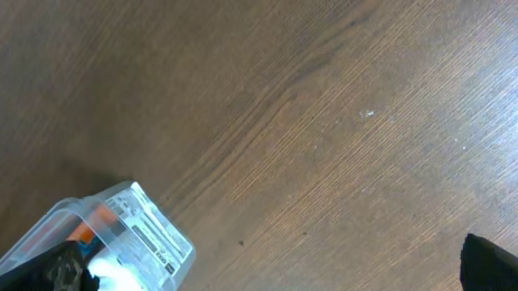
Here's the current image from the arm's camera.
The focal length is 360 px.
[INFO] the container located at (125, 221) from gripper fingertips: 0.274 m
